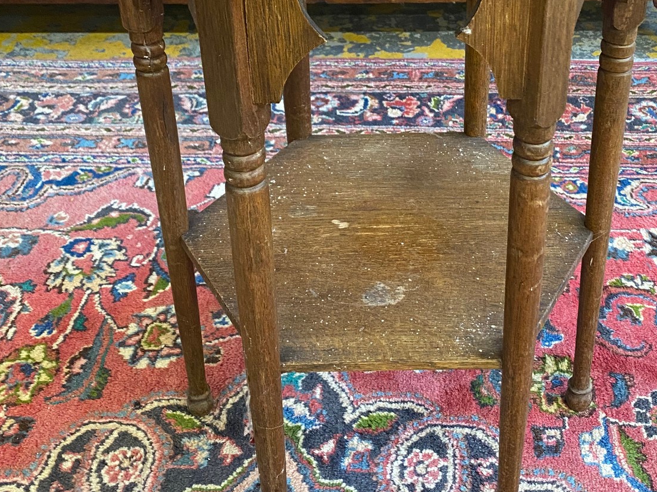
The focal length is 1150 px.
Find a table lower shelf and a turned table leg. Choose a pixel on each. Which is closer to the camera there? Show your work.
Table lower shelf: at (389, 253), depth ≈ 122.3 cm
Turned table leg: at (521, 319), depth ≈ 103.8 cm
Comparison: 103.8 < 122.3
Closer: turned table leg
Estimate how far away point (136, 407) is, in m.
1.304
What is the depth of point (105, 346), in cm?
139.6
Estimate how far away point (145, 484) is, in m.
1.204
